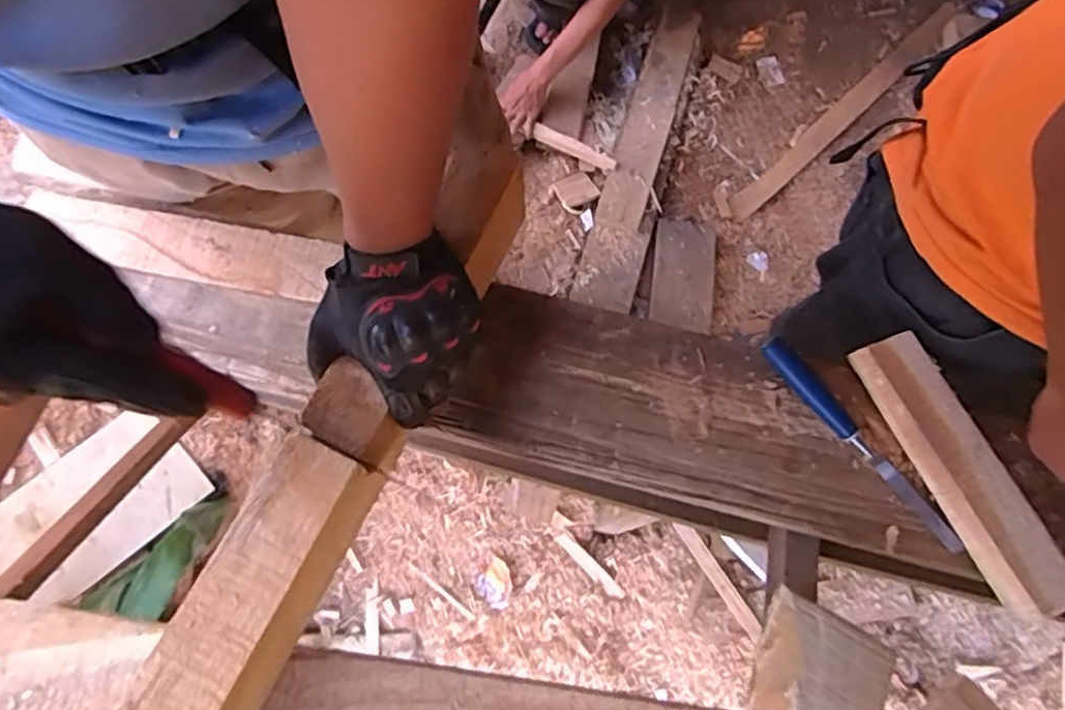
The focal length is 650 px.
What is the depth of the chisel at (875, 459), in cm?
58.8
